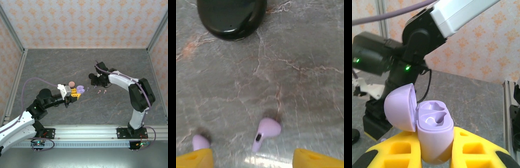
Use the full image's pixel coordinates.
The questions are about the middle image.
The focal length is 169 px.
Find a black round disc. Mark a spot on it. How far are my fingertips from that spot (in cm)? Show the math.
Where the fingertips would meet: pixel (253, 155), depth ≈ 9.3 cm
Black round disc: pixel (232, 12), depth ≈ 10.8 cm
Ahead = object depth - fingertip depth = 10.8 - 9.3 = 1.5 cm
Right of the fingertips ≈ -1.3 cm
Down from the fingertips ≈ -8.7 cm
Distance = √(ahead² + right² + down²) = √(1.5² + (-1.3)² + (-8.7)²) = 8.9 cm
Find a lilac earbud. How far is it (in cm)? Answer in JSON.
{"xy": [267, 130], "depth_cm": 12.0}
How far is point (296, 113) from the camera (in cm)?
12.5
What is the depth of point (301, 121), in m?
0.125
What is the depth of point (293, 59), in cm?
12.0
